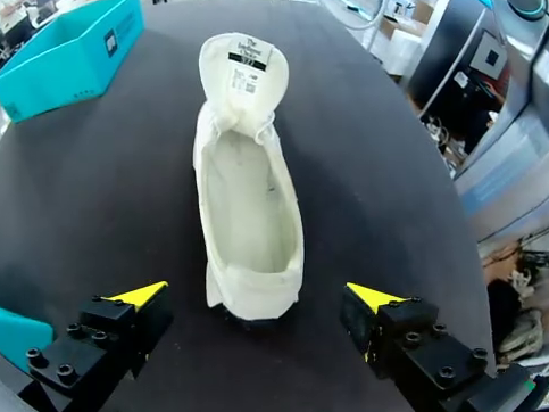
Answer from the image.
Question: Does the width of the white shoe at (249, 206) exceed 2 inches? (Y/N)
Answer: Y.

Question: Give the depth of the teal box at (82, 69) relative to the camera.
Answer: 12.0 inches.

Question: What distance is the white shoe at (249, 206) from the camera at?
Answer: 10.3 inches.

